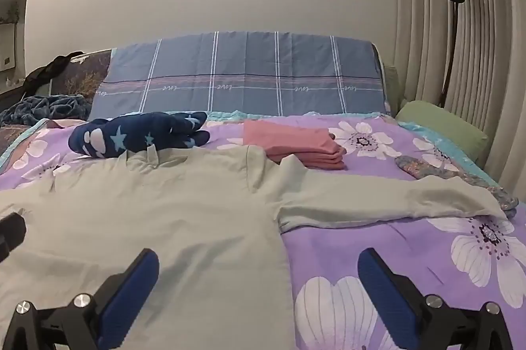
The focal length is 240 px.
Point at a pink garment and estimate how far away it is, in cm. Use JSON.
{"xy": [313, 146], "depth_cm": 46.1}
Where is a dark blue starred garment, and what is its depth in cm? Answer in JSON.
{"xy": [99, 137], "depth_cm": 48.2}
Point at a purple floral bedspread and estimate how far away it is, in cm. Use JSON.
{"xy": [416, 246], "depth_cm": 24.7}
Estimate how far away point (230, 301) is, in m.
0.211
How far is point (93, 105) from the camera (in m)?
0.909
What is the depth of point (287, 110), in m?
1.072
